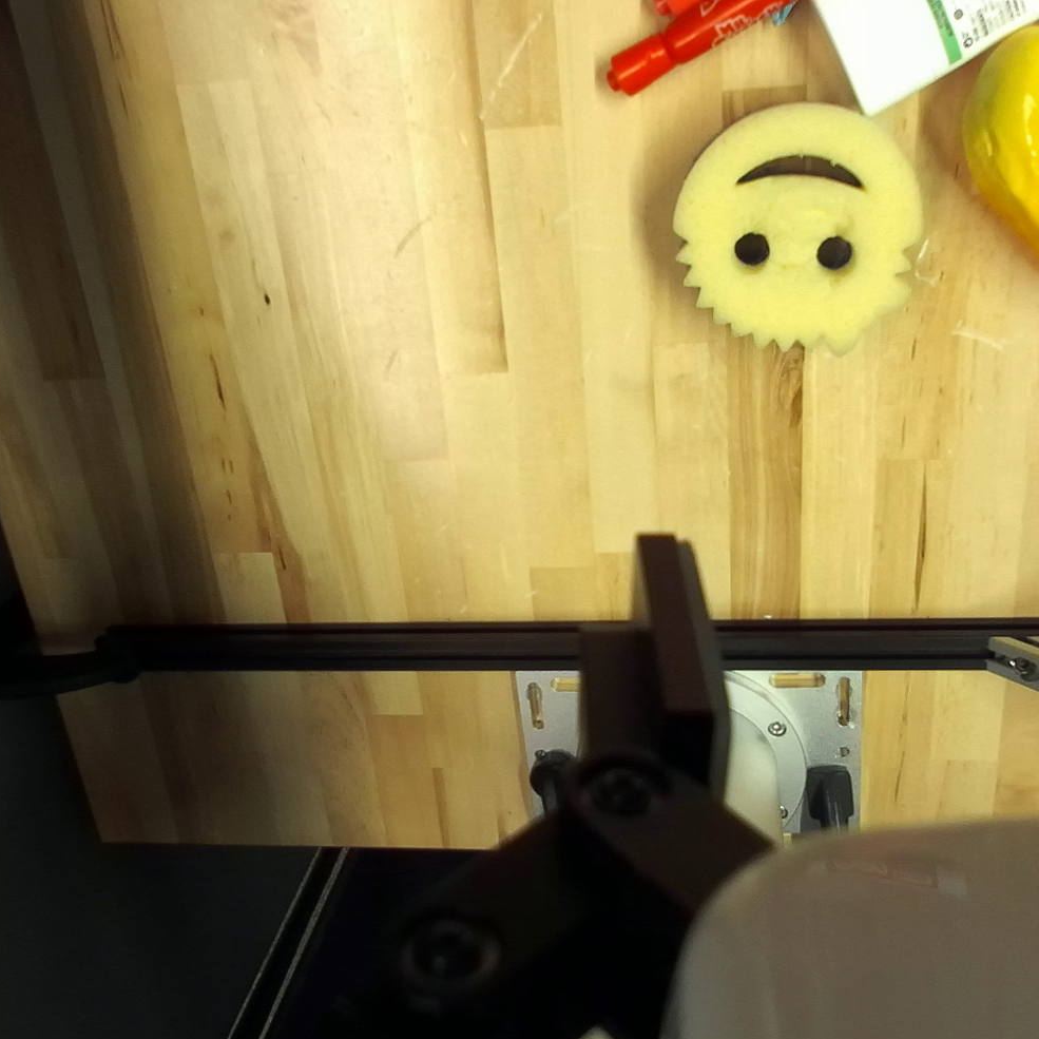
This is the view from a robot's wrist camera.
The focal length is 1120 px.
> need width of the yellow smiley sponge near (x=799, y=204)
Probably around 98 mm.
